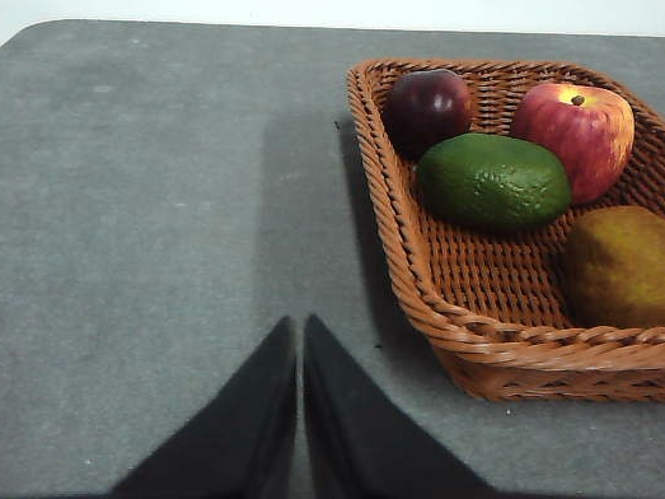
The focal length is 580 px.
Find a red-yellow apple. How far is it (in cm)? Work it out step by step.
Pixel: (572, 130)
Edge pixels: (539, 84), (619, 174)
Size in the image = √((619 − 539)² + (174 − 84)²) = 120 px
Actual size ≈ 7.2 cm
Depth = focal length × actual size ÷ size in the image = 580 × 7.2 ÷ 120 = 34.8 cm
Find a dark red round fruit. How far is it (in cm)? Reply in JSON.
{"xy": [429, 108], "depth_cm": 37.8}
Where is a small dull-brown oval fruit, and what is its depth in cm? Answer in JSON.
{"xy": [628, 267], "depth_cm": 25.2}
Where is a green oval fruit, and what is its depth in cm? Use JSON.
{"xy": [492, 181], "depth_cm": 31.0}
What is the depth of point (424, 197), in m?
0.347
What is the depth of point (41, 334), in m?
0.272
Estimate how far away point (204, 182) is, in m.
0.391
